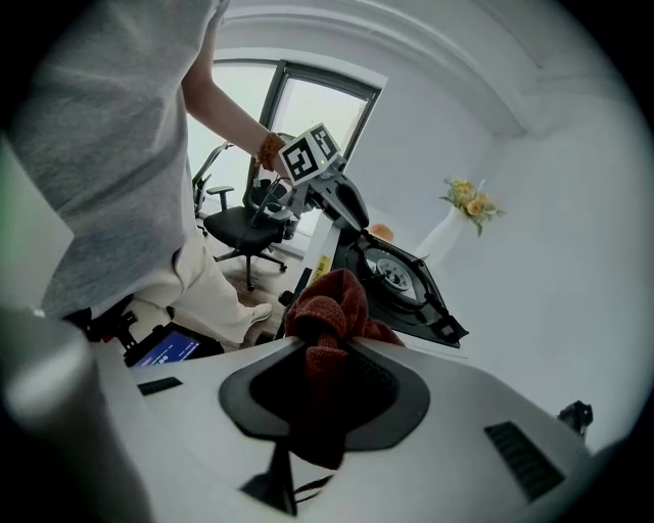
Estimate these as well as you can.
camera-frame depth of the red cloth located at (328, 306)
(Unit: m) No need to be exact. approx. 0.10 m
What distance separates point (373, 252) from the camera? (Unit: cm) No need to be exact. approx. 27 cm
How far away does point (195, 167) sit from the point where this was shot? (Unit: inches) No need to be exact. approx. 55 in
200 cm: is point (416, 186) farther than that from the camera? nope
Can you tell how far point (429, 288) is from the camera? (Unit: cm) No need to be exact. approx. 24 cm
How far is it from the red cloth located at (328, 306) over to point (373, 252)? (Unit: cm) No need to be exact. approx. 19 cm
